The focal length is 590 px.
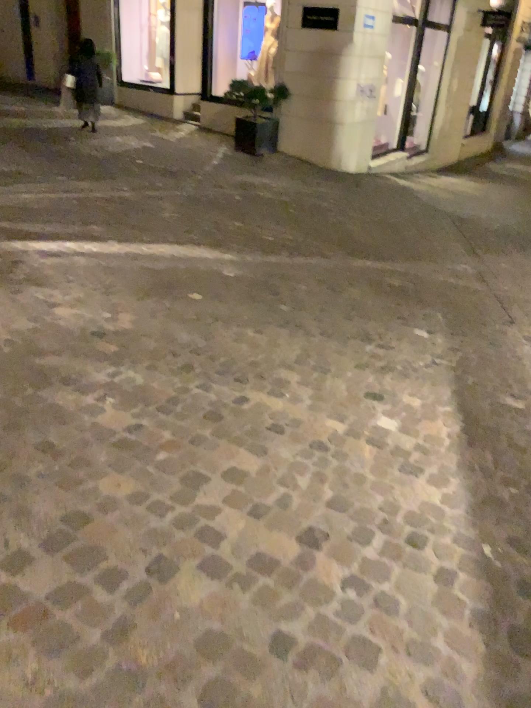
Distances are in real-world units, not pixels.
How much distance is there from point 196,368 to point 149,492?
3.37 feet

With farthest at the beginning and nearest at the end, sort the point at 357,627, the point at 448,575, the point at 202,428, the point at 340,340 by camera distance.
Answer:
1. the point at 340,340
2. the point at 202,428
3. the point at 448,575
4. the point at 357,627

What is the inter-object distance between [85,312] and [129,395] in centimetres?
105

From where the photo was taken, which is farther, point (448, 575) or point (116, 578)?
point (448, 575)

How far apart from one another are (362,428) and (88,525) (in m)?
1.28

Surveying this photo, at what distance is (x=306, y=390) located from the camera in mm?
2916

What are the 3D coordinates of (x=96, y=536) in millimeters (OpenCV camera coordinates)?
(-510, 578, 1791)

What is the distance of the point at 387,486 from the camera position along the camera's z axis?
88.0 inches

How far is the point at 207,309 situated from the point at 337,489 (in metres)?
1.86

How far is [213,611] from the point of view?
5.22 feet

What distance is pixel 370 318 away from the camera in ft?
13.4

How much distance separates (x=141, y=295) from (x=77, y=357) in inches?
39.4

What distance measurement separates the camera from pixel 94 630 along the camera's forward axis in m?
1.49

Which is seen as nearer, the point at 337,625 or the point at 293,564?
the point at 337,625

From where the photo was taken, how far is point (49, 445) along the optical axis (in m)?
2.21

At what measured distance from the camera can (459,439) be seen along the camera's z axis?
2650 millimetres

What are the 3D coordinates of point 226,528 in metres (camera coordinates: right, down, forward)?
(-0.12, 0.59, 1.91)

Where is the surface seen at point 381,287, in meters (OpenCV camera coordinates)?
(0.96, -0.48, 4.82)

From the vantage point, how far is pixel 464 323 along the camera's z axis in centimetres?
425

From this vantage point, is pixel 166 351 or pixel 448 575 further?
pixel 166 351

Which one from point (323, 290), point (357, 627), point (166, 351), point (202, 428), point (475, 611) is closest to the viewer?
point (357, 627)

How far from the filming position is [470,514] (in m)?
2.14

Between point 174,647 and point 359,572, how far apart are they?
61 cm
